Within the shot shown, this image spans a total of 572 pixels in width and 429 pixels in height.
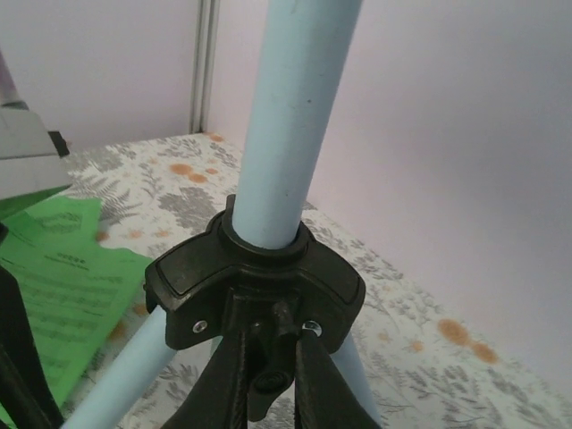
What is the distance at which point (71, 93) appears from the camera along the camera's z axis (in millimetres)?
648

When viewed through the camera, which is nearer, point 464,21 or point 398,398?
point 398,398

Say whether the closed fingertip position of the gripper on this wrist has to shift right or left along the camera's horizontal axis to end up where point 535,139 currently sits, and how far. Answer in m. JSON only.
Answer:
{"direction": "right", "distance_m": 0.259}

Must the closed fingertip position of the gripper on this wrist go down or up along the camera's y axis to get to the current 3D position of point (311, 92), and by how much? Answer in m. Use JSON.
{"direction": "up", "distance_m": 0.061}

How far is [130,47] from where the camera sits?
67.7 centimetres

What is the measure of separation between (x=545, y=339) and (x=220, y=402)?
1.658 ft

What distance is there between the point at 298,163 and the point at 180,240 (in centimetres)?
45.7

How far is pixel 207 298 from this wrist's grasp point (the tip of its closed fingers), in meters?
0.022

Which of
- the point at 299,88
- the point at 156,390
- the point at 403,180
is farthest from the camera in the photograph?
the point at 403,180

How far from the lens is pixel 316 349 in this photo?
0.081m

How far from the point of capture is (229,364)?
7.4 centimetres

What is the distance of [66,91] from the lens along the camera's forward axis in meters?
0.641

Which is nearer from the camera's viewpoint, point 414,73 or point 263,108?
point 263,108

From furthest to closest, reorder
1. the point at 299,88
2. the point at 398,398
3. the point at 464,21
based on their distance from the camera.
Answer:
1. the point at 464,21
2. the point at 398,398
3. the point at 299,88

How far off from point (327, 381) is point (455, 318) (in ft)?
1.669

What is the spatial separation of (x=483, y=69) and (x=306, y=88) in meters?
0.421

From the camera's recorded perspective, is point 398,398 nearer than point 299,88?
No

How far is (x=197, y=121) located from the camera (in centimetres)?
84.7

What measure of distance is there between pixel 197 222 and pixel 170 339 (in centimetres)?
47.3

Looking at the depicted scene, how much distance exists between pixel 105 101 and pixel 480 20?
610 mm

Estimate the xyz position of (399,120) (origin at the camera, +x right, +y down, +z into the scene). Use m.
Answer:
(0.149, -0.124, 0.512)

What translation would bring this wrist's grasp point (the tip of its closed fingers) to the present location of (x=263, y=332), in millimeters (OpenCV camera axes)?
(-3, -6, 0)

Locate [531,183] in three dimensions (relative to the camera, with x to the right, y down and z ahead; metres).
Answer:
(0.261, -0.033, 0.419)

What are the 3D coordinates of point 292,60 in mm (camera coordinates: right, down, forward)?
(1, -32, 80)

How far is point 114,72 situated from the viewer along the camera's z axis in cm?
68.0

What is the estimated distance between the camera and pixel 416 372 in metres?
0.427

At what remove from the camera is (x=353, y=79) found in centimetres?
54.9
